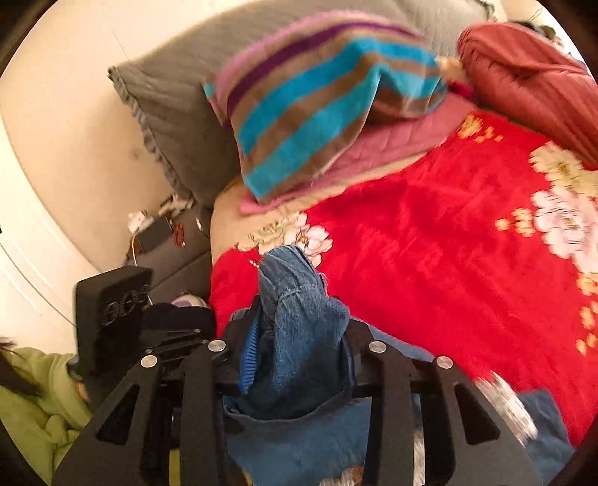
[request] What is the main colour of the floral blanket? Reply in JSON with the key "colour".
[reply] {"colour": "red"}
[request] Determine whether the grey pillow located at 179,112 or the pants located at 295,322 is closer to the camera. Answer in JSON.
[reply] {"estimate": "pants"}
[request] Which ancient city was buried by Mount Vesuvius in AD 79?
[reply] Pompeii was buried by the eruption of Mount Vesuvius in AD 79.
[request] How far is pixel 247,118 from where the picture was taken (millimeters)? Answer in JSON.
[reply] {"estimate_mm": 407}
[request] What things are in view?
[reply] Pillows, a floral blanket, denim clothing, a gripper, part of a person
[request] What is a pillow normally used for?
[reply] It is used to support the head while resting or sleeping.
[request] Quick one: pixel 147,181 nearer the lens than pixel 408,135? Answer in JSON.
[reply] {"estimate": false}
[request] Need the camera-distance difference: pixel 192,252 minus pixel 205,129. Answer in millimeters. Answer in JSON.
[reply] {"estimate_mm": 87}
